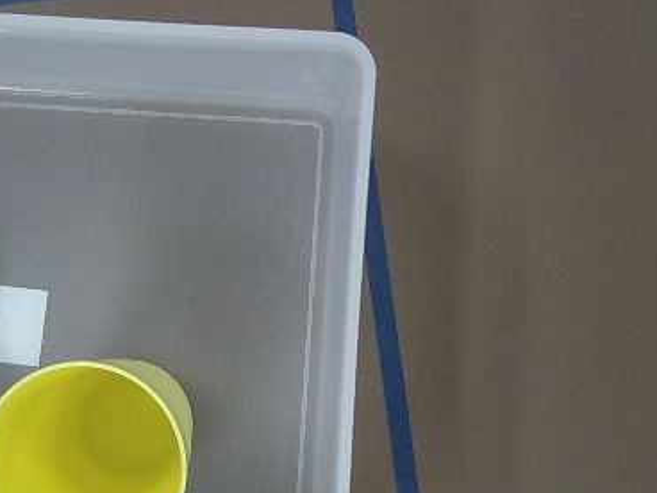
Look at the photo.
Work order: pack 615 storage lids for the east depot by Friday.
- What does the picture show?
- A translucent plastic bin with a cup and a small white patch in it, on a brown surface marked with strips of tape.
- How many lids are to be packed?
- 615 lids
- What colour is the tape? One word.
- Blue
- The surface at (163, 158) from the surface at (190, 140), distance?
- 1.5 centimetres.
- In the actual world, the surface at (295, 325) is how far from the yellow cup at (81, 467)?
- 11.3 centimetres.
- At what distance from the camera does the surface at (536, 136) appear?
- 39.0 centimetres.
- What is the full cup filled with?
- Nothing visible; the cup looks empty.
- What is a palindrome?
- It is a word or phrase that reads the same forwards and backwards.
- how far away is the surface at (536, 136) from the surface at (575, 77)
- 3.4 centimetres.
